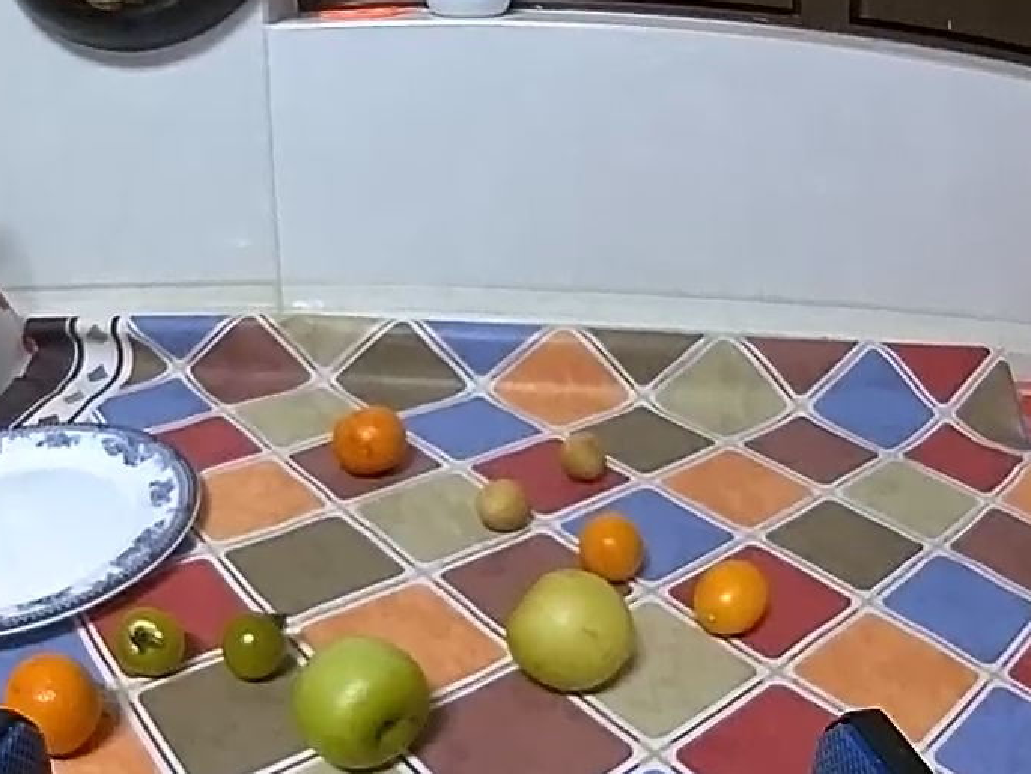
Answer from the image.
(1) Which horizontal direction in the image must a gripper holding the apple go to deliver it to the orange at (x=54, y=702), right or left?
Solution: left
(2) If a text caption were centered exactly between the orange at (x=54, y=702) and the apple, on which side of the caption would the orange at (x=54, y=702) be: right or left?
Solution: left
